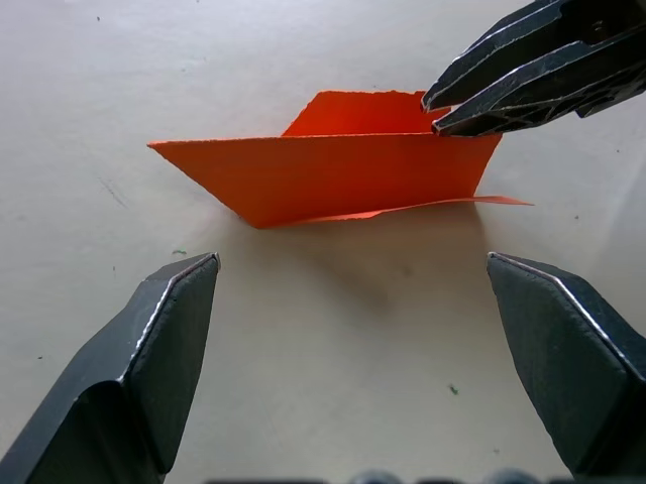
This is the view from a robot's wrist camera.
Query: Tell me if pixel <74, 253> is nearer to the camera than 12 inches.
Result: Yes.
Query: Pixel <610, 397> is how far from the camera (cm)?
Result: Approximately 6.1 centimetres.
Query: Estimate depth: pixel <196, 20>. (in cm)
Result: Approximately 23.7 centimetres.
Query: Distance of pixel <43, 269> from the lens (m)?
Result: Approximately 0.139 metres.
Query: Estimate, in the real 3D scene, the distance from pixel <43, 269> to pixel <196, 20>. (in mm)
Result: Approximately 175 millimetres.
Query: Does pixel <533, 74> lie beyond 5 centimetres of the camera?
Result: Yes.
